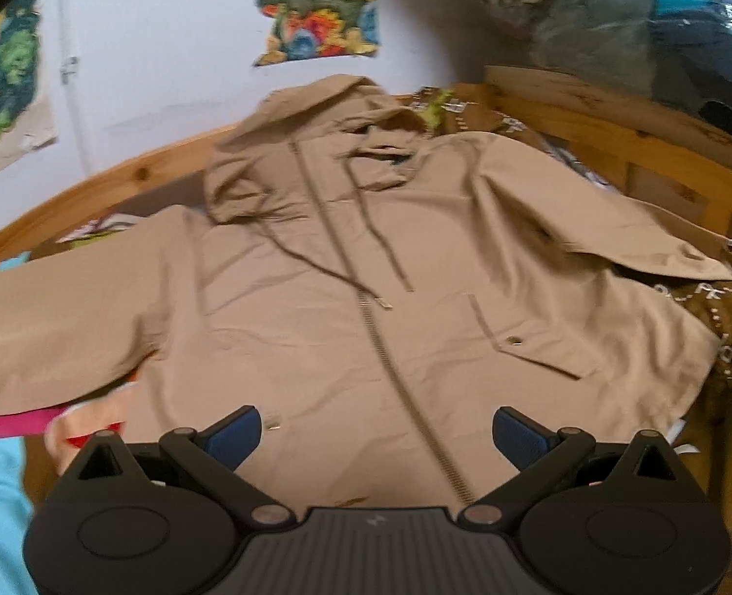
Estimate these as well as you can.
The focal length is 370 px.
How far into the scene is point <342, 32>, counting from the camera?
53.2 cm
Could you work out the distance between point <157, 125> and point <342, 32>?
35.7 cm
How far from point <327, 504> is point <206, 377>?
17.1 cm
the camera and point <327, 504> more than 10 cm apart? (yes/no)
yes
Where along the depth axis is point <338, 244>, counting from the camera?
44.8 cm
